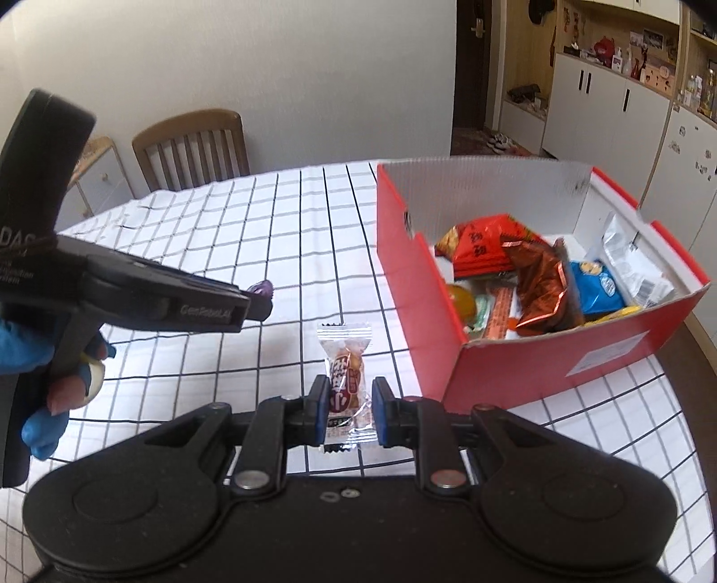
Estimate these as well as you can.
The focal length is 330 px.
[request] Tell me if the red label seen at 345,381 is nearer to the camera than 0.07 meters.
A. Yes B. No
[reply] B.
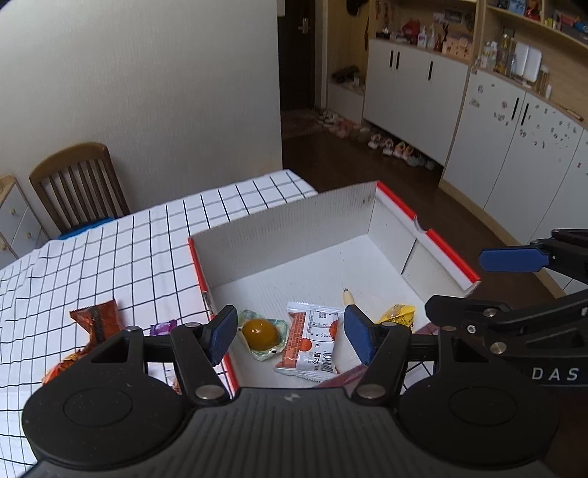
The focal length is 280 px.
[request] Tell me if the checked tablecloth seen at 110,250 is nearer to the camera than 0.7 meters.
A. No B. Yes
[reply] B.
